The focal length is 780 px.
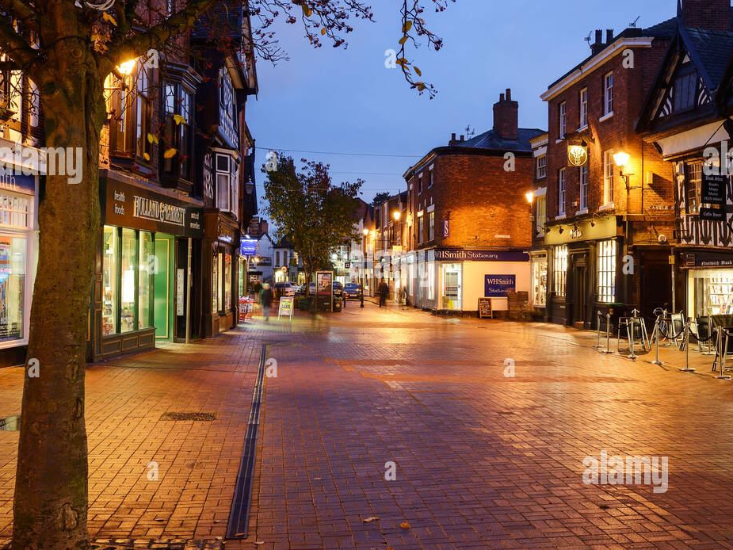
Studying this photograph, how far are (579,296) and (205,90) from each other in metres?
17.0

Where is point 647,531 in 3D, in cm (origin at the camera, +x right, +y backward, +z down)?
(213, -576, 194)

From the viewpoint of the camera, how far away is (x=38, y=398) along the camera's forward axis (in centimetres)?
460

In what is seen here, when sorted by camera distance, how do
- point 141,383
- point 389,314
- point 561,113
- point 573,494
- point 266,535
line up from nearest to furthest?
point 266,535 < point 573,494 < point 141,383 < point 561,113 < point 389,314

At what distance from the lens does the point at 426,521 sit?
5.96 metres

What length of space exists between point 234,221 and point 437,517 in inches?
1082

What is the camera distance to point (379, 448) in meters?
8.68

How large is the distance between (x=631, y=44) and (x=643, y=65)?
0.89m

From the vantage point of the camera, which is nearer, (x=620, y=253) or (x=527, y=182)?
(x=620, y=253)

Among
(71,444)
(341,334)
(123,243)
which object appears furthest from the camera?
(341,334)

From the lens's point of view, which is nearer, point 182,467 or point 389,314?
point 182,467

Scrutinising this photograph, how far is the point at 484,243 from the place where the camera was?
47.9 m

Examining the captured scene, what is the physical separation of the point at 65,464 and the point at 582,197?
2980 centimetres

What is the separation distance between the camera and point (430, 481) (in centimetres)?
720

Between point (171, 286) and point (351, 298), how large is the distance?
5201 centimetres

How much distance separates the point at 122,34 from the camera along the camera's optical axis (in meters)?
5.11

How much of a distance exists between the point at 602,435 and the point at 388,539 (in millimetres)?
4917

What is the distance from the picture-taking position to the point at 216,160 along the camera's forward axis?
101 feet

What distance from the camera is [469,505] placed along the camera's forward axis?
643 centimetres

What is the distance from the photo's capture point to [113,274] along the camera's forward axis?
1802cm

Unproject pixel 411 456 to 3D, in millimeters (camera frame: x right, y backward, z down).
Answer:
(486, -8269, 1943)

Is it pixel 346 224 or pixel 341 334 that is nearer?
pixel 341 334

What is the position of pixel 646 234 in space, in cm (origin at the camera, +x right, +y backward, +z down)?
(997, -2748, -145)
